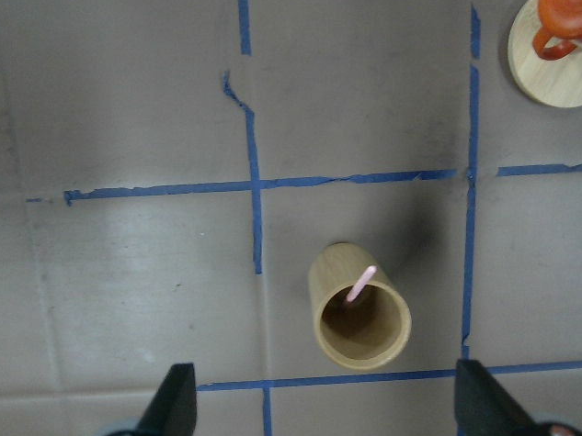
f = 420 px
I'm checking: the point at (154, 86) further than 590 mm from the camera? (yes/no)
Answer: no
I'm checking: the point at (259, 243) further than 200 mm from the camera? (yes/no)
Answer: yes
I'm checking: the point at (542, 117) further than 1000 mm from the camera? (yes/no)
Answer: no
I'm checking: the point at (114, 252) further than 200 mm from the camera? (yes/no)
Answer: yes
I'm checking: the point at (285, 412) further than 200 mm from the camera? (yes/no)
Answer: yes
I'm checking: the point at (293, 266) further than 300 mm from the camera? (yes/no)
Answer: yes
